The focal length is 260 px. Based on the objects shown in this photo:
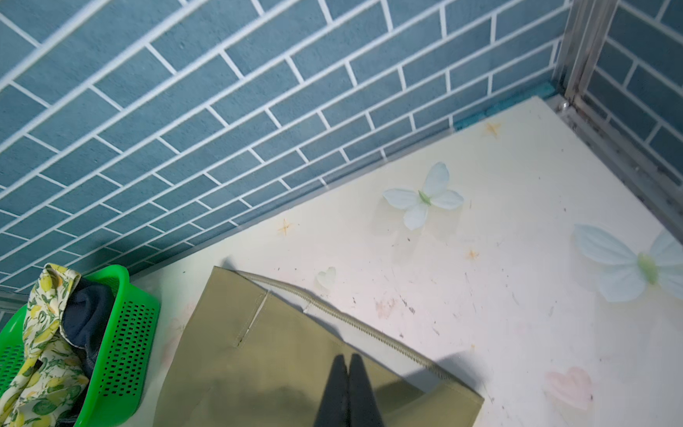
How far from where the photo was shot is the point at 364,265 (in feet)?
1.285

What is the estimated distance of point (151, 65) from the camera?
0.301 m

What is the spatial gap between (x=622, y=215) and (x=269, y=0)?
1.470 feet

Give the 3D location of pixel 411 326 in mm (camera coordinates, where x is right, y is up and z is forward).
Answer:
(89, -133, 331)

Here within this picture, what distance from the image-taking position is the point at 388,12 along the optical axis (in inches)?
11.97

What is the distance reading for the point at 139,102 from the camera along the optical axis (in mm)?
330

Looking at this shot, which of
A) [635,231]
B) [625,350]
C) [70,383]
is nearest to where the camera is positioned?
[625,350]

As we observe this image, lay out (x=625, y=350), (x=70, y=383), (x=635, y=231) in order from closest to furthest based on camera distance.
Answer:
1. (x=625, y=350)
2. (x=635, y=231)
3. (x=70, y=383)

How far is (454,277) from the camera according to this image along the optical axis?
1.106ft

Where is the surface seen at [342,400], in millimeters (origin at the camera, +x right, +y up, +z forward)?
(0, -48, 71)

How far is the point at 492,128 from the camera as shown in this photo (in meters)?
0.409

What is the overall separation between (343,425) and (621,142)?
510 millimetres

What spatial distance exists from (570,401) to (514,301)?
91 mm

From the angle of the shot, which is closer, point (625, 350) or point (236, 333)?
point (625, 350)

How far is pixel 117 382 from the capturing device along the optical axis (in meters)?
0.410

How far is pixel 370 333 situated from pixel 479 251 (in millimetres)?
173

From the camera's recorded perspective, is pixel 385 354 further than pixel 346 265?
No

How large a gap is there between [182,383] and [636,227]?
65.0cm

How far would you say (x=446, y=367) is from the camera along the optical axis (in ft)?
0.978

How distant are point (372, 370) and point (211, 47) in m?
0.405

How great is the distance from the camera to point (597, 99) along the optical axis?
387mm

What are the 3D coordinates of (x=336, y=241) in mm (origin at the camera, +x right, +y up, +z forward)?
(-9, -43, 430)

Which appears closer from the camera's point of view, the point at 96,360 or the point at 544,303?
the point at 544,303
